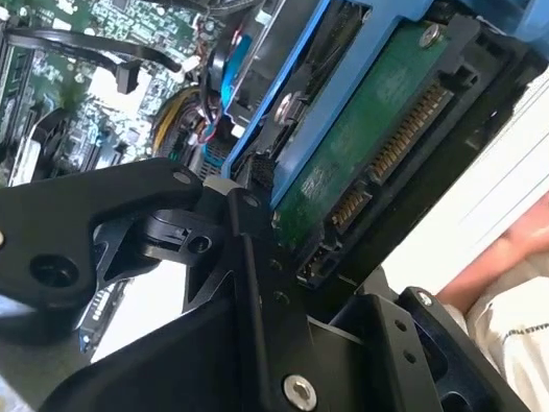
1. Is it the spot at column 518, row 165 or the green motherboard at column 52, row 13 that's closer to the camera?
green motherboard at column 52, row 13
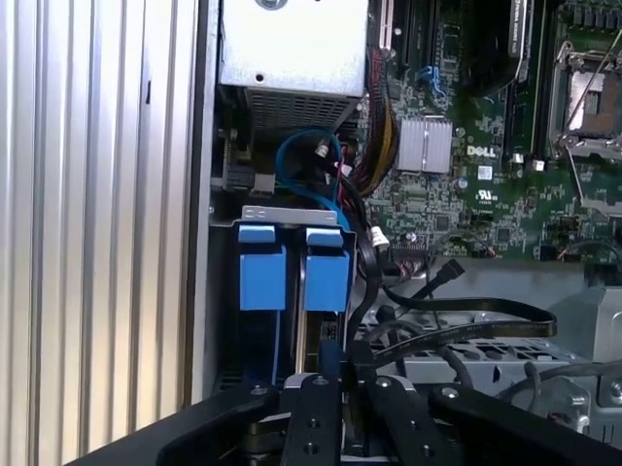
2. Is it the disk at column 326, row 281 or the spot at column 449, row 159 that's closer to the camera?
disk at column 326, row 281
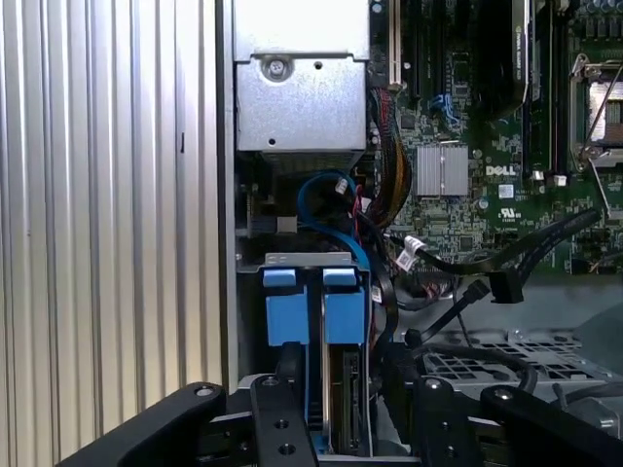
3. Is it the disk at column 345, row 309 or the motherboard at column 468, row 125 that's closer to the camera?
disk
